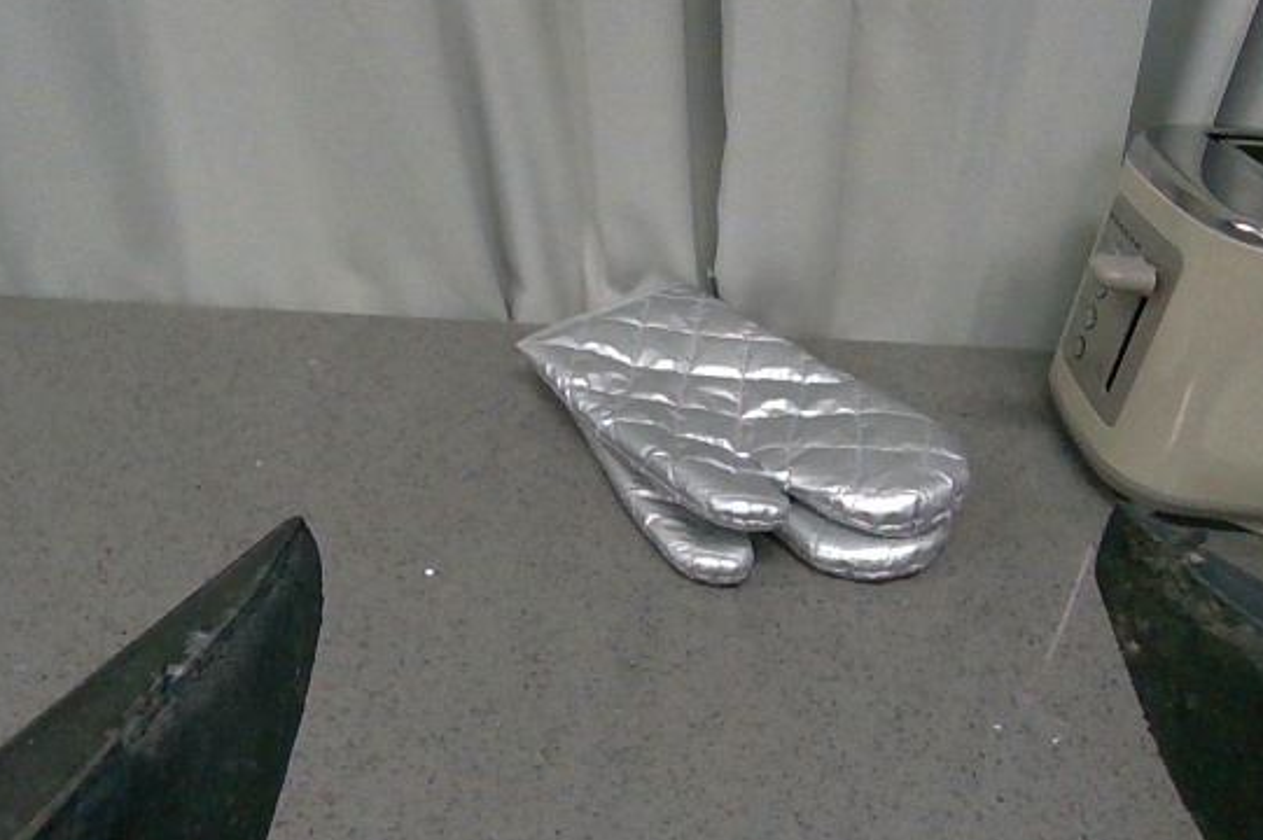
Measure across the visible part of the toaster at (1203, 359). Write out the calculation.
True size ~ 23.0 cm
Endpoints: (1203, 129), (1203, 514)
Size in pixels = 514 - 129 = 385 px
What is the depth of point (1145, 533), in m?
0.09
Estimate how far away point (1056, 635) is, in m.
0.46
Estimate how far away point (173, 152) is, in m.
0.65
